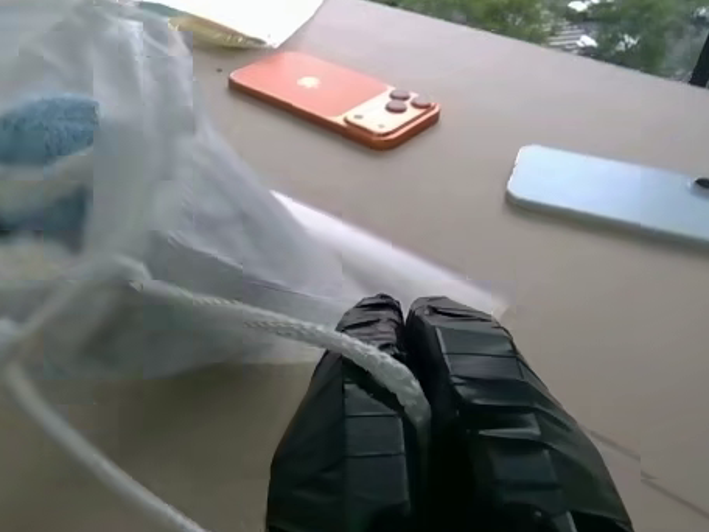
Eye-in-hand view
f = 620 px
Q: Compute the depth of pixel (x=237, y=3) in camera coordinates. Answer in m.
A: 0.571 m
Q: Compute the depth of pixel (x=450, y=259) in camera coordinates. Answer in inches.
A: 12.6 in
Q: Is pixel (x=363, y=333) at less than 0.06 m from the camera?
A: no
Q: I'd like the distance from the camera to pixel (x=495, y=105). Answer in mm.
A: 463 mm
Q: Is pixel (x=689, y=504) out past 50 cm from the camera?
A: no
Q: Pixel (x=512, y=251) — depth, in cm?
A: 32.5 cm
